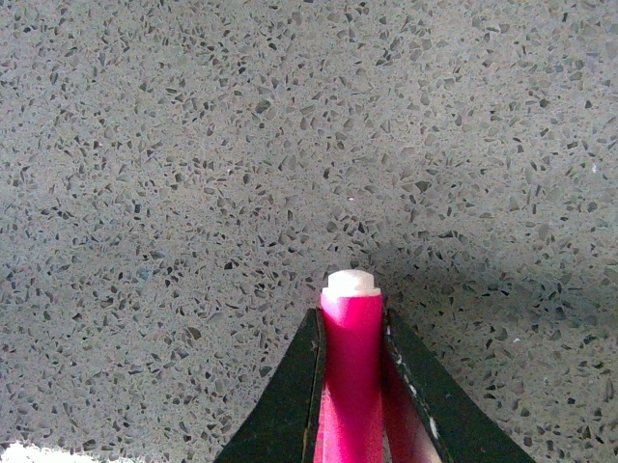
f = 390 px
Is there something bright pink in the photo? Yes, a bright pink stick-shaped object is at the bottom of the photo.
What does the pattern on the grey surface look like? It is speckled all over with small, irregular darker chips.
For my depth test, please say which of the point at (106,146) and the point at (516,156) is the farther object. Comparing how far the point at (106,146) and the point at (516,156) are from the camera, the farther is the point at (106,146).
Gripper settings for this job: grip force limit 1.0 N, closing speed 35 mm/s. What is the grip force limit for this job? 1.0 N
depth of the point at (252,72)
Use mm. Roughly is fine. In this image, the depth of the point at (252,72) is roughly 114 millimeters.
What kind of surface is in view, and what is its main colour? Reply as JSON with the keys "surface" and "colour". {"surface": "speckled, stone-like", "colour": "grey"}
Give the 3D distance separating the point at (106,146) and the pink pen at (352,377). Use mm. Roughly is fine. The estimated distance from the pink pen at (352,377) to the point at (106,146) is 102 millimeters.
What is the depth value of the pink pen at (352,377)? Use mm. Roughly is fine. The distance from the camera to the pink pen at (352,377) comes out to 87 millimeters.
